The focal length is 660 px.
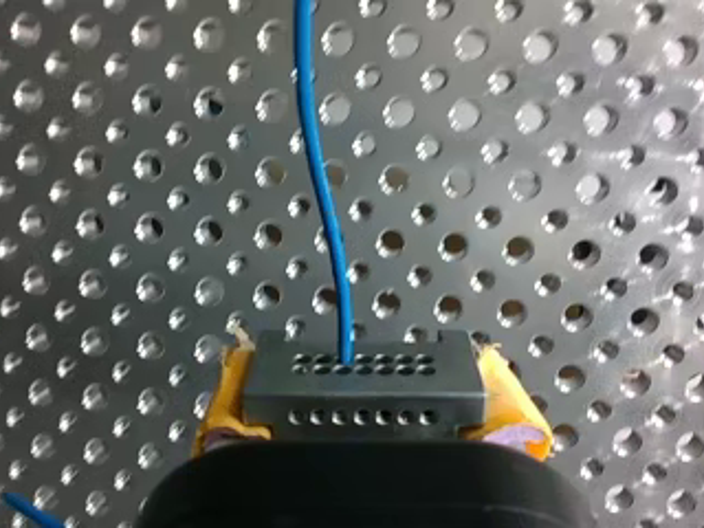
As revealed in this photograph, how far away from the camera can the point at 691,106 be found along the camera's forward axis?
19.7 centimetres

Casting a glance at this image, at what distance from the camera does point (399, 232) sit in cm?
21.2

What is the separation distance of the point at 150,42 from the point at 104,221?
0.059 metres

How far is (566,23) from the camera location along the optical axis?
197mm

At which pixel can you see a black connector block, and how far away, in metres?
(364, 397), 0.111 metres

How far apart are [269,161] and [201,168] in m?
0.023

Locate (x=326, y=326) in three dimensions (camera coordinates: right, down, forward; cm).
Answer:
(-0.8, 2.1, 22.0)

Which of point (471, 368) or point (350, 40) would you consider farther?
point (350, 40)

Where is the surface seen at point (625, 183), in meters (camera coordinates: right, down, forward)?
(0.083, -0.024, 0.203)

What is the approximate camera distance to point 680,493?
219mm

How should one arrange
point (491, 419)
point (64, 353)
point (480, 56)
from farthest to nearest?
point (64, 353) > point (480, 56) > point (491, 419)

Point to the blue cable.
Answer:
[324, 210]

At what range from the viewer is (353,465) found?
8.0 cm

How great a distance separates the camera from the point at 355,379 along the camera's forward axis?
0.115 metres

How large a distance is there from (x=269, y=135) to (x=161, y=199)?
42 mm

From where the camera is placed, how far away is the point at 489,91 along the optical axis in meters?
0.202

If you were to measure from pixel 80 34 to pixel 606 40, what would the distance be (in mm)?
161

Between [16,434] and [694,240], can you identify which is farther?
[16,434]

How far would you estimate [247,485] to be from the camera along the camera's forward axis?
0.255ft
